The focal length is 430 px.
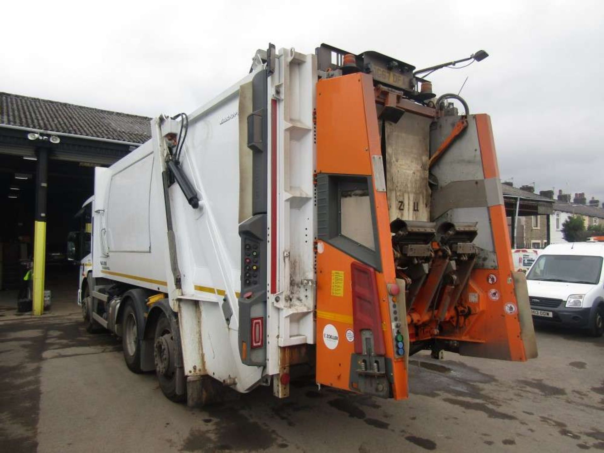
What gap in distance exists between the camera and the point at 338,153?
313cm

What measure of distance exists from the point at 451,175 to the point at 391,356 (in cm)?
232

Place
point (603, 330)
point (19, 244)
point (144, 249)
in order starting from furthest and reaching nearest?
point (19, 244) > point (603, 330) > point (144, 249)

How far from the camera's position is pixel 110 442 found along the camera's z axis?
150 inches

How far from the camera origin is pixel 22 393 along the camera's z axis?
5.13m

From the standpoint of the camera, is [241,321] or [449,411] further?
[449,411]

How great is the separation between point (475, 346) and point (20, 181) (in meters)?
20.6

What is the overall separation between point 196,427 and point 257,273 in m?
1.83

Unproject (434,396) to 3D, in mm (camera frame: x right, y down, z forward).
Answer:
(1557, 1989, 5023)

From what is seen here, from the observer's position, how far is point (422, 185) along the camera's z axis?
14.6 feet

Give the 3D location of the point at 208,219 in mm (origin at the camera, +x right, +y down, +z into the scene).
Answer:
(-891, -68, 4094)

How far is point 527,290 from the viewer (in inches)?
157

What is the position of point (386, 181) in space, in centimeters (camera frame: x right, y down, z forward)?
(80, -42, 406)

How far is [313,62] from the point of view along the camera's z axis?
331 cm

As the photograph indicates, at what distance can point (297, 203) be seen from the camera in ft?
10.9

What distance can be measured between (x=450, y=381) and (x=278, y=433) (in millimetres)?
2796

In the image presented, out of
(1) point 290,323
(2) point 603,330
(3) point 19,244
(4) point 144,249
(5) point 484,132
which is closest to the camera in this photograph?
(1) point 290,323

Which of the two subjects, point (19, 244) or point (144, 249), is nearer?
point (144, 249)

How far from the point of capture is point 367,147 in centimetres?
296

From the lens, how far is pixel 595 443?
12.8 feet

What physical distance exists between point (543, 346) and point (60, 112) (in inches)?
666

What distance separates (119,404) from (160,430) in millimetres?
953

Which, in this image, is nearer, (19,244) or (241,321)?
(241,321)
